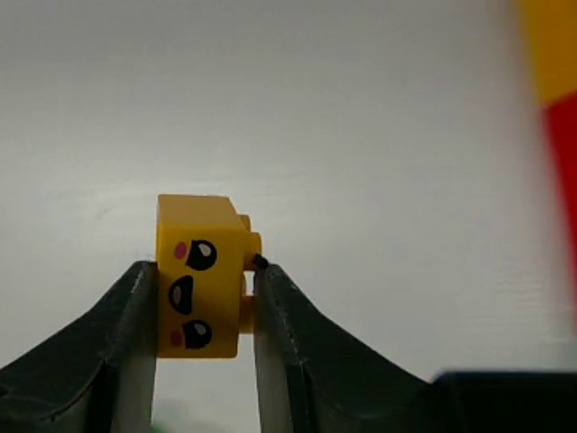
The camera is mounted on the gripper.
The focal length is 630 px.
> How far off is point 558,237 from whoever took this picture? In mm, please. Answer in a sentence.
Point 558,237 sits 359 mm from the camera.
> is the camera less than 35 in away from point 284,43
yes
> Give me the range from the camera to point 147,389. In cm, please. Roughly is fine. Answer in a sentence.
Point 147,389 appears at a camera distance of 12 cm.
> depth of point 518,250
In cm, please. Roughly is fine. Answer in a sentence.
The estimated depth of point 518,250 from the camera is 36 cm.
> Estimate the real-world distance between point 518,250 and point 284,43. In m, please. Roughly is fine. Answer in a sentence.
Measured in 3D, the distance from point 518,250 to point 284,43 is 0.19 m.
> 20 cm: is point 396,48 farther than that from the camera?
yes
